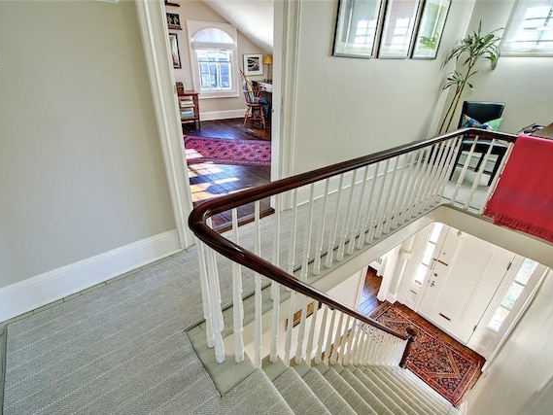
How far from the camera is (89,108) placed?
142cm

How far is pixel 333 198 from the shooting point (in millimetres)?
2890

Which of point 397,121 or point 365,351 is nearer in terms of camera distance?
point 365,351

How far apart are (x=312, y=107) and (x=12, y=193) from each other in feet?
6.95

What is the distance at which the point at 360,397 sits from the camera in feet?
6.14

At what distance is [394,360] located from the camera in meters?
3.39

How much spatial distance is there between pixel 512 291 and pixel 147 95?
4.56 meters

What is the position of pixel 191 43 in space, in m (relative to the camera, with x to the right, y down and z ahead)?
(-1.73, -3.36, 5.44)

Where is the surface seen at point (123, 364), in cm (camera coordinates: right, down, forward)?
(-73, 76, 128)

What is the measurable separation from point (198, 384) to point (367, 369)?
6.98ft

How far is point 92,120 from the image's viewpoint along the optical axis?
1.44 m

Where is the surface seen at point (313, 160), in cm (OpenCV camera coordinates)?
(36, -46, 261)

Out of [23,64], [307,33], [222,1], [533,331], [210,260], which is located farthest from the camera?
[222,1]

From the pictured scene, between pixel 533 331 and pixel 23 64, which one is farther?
pixel 533 331

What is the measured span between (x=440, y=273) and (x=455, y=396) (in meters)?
1.56

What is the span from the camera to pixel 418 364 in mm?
3709

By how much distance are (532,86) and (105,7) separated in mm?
4508

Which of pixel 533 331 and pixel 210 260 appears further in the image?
pixel 533 331

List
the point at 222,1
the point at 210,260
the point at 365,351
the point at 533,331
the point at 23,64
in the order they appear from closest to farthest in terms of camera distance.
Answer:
the point at 210,260, the point at 23,64, the point at 533,331, the point at 365,351, the point at 222,1

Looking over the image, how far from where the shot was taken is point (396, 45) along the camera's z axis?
276 cm

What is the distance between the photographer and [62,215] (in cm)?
151

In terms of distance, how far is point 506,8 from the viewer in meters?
3.31

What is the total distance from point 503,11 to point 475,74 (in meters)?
0.71
